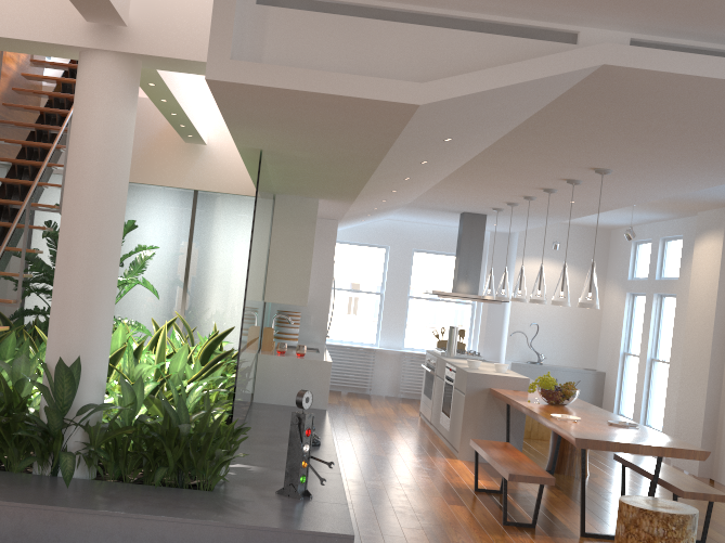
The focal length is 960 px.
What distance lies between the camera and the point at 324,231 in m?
11.2

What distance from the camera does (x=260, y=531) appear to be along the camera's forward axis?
436 centimetres

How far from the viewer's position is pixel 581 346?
44.3 feet

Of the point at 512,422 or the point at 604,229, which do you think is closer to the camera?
the point at 512,422

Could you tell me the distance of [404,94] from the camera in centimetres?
392

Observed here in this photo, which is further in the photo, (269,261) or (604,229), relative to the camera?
(604,229)

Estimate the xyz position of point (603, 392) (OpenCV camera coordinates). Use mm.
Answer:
(3273, 1652, 13090)

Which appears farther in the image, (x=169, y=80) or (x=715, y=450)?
(x=715, y=450)

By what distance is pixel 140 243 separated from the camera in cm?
927

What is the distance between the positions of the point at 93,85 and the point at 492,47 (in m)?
2.13

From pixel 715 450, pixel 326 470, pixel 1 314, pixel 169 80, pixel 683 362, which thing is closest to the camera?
pixel 326 470

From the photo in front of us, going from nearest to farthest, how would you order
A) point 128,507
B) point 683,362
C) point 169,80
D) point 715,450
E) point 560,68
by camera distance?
point 560,68 < point 128,507 < point 169,80 < point 715,450 < point 683,362

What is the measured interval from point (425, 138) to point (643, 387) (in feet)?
24.8

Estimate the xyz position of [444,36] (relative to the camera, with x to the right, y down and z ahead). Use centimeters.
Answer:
(35, -99, 407)

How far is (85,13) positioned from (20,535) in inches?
99.3

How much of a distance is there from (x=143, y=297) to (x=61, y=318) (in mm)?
4352

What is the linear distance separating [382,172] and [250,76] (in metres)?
2.68

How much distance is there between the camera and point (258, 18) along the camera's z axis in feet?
13.2

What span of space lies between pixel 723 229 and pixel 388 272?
534 centimetres

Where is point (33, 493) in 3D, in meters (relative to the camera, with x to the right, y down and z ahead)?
(-1.55, 1.04, 4.49)

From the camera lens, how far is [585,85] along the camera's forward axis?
172 inches

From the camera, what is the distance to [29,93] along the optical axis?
807cm

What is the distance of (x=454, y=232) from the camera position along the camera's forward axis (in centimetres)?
1395
